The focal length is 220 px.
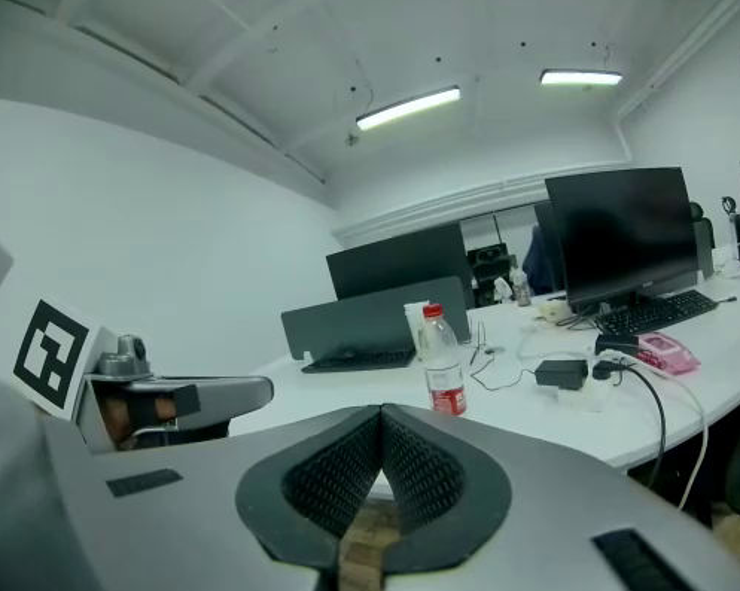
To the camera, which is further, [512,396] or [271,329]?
[271,329]

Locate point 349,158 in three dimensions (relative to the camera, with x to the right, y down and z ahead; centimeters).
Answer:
(-37.2, -227.1, 341.0)

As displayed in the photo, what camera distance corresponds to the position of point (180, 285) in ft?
4.41

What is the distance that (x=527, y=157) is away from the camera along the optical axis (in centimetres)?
254.5

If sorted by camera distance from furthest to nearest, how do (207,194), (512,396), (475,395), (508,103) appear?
(508,103) → (207,194) → (475,395) → (512,396)

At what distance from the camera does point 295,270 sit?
2.47 m

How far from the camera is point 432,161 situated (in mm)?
3062

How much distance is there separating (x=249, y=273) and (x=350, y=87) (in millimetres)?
2401

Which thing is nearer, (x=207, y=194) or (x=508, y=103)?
(x=207, y=194)

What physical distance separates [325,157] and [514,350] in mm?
3781

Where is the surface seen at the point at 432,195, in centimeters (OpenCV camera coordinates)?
(91.5, -148.9, 310.7)

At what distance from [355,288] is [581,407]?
0.88 metres

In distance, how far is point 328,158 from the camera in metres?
3.32

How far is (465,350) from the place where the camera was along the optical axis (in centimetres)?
71.0

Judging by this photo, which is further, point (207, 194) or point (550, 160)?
point (550, 160)

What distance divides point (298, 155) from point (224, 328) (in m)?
2.81

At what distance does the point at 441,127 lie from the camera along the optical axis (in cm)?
288.5

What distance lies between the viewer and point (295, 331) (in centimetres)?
100.1

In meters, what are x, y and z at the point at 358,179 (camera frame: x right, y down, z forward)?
(-0.217, -1.921, 3.495)

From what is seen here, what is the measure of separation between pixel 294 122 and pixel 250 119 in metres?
0.56

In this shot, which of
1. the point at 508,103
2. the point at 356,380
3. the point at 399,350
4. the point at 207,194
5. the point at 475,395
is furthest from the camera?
the point at 508,103

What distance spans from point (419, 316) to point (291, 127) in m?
3.22

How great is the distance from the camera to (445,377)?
334 mm
